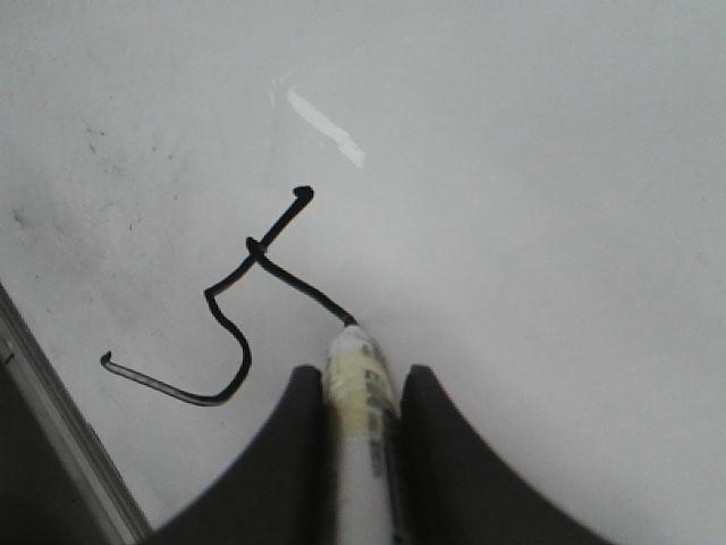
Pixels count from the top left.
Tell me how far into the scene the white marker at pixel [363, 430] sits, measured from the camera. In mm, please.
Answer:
It's roughly 99 millimeters from the lens.
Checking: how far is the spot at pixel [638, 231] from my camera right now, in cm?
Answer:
I'd estimate 14.5 centimeters.
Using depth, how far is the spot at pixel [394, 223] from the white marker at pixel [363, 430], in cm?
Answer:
About 8.7 centimeters, straight-line.
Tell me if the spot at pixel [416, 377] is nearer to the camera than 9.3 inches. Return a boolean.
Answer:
True
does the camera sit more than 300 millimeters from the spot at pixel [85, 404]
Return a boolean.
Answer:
False
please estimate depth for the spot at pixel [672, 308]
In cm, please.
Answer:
Maybe 14.1 centimeters.
